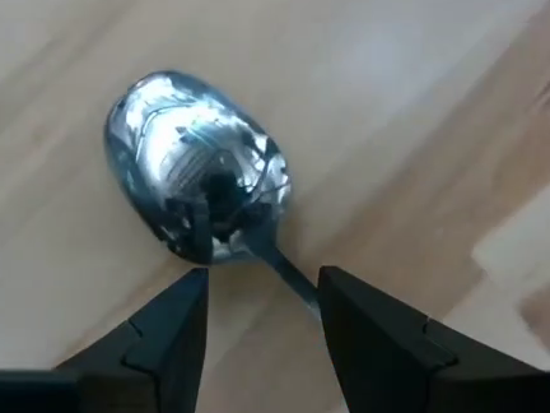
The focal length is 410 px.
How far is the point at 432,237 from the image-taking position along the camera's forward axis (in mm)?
118

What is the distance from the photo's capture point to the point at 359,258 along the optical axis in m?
0.12

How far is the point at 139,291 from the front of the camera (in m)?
0.11

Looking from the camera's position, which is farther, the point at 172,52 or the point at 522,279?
the point at 522,279

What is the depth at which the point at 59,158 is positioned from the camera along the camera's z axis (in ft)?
0.32

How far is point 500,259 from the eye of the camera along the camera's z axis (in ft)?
0.40

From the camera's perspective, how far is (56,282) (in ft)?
0.34

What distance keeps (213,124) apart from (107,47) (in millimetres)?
32

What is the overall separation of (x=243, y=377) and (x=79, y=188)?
0.226 ft

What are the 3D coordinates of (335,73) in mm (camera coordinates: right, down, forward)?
(15, -33, 106)

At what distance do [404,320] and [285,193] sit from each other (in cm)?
4.1

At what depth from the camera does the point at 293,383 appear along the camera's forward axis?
11.8 cm

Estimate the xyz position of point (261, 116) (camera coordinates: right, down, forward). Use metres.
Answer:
(-0.004, -0.023, 0.105)

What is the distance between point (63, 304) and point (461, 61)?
122mm

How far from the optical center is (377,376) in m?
0.08

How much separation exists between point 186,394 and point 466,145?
0.09 meters

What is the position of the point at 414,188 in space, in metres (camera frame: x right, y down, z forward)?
(0.037, -0.005, 0.115)

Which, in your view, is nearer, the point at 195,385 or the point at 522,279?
the point at 195,385

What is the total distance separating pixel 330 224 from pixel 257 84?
0.04m

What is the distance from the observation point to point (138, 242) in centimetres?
10.5
